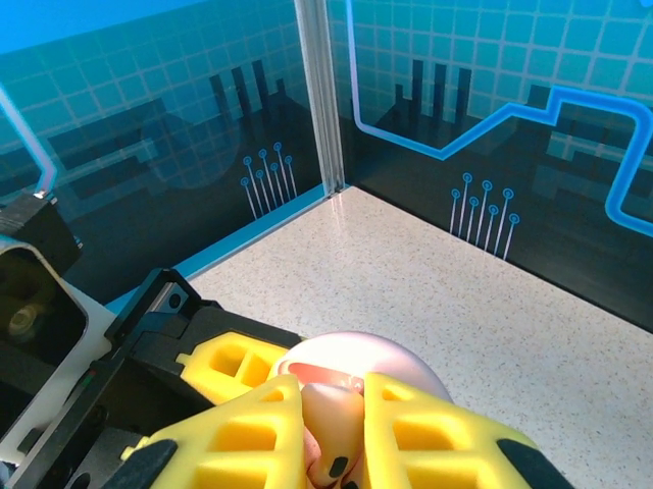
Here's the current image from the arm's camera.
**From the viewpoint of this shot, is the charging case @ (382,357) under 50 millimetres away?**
No.

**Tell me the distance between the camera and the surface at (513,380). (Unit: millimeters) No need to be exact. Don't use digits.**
Five hundred seventeen millimetres.

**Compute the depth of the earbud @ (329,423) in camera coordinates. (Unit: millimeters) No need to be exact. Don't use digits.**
Eighty-five millimetres.

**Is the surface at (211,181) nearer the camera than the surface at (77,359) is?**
No.

